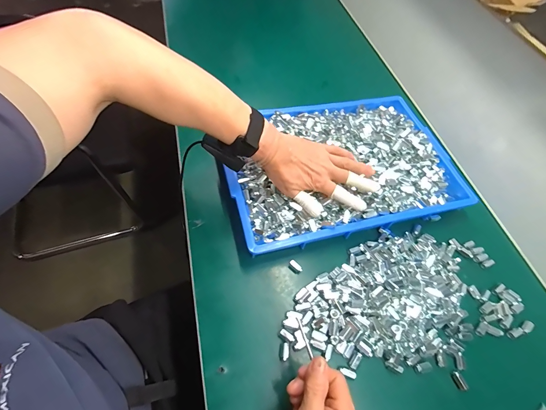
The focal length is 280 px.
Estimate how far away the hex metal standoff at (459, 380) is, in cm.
38.2
